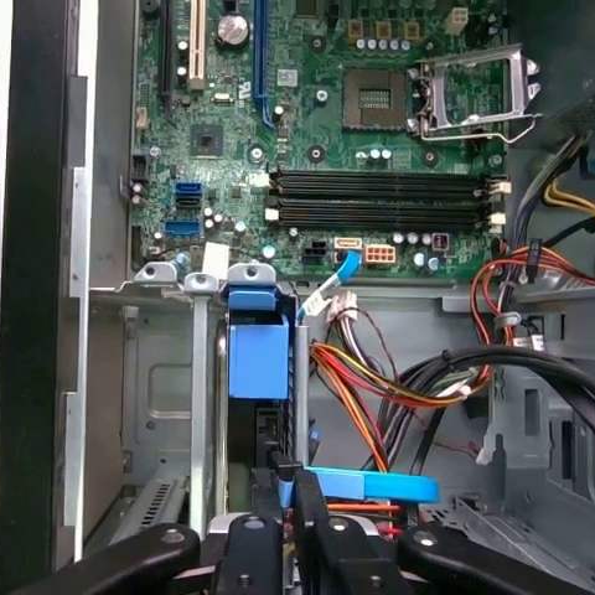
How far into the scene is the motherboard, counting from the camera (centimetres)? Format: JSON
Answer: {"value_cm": 32.4}
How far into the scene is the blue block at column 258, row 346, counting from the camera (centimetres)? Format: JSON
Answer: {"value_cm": 17.6}
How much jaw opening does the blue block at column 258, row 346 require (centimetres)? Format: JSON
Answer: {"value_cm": 2.1}
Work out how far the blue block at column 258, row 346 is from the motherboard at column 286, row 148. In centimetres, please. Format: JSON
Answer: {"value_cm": 19.0}
